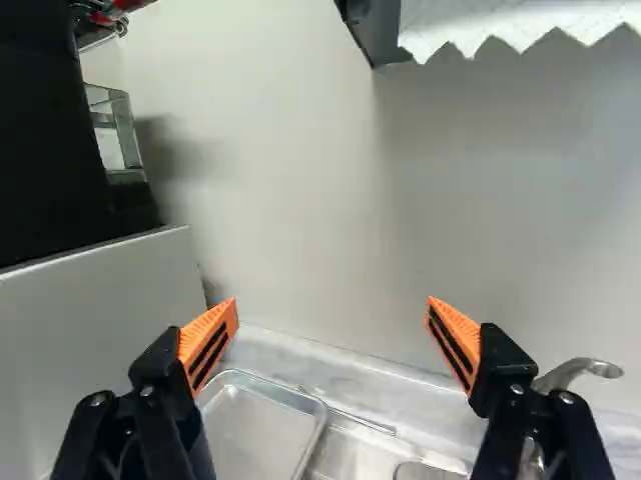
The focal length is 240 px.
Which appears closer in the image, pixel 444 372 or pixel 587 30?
pixel 587 30

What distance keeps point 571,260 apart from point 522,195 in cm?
9.5

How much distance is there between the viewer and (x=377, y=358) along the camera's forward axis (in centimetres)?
41.0

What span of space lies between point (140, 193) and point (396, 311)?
1.404 ft

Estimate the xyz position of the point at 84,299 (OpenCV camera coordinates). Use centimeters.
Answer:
(-28.2, 5.9, 27.0)

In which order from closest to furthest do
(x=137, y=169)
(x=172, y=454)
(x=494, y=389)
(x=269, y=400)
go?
(x=172, y=454) < (x=494, y=389) < (x=137, y=169) < (x=269, y=400)

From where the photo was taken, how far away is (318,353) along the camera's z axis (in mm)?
431

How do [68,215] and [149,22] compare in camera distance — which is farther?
[149,22]

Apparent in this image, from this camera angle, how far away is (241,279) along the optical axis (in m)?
0.48

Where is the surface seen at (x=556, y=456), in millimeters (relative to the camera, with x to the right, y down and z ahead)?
(91, 83, 91)

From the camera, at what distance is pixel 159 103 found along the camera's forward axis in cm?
43.0

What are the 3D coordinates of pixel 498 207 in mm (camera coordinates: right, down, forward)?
(200, -49, 282)

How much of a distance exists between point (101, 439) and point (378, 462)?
38.0cm

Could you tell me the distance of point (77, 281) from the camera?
0.864 feet

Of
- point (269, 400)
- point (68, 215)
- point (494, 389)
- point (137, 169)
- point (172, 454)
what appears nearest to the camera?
point (172, 454)

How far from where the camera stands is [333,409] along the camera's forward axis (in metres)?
0.42

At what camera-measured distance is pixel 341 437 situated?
37.6 cm

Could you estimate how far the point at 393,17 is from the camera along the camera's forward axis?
0.18 metres

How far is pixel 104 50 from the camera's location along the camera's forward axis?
0.45 meters

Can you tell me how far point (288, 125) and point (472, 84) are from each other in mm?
233

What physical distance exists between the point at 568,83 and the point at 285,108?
0.32m

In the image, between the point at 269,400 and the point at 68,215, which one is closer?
the point at 68,215

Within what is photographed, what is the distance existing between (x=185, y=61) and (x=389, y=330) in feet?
1.81
